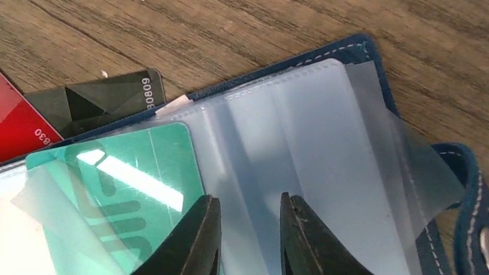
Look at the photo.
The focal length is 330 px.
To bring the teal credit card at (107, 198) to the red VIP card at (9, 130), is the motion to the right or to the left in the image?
left
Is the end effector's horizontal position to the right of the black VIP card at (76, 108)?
yes
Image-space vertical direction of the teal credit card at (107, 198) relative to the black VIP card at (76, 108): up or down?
down
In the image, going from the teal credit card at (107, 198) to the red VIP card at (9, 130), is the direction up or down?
up
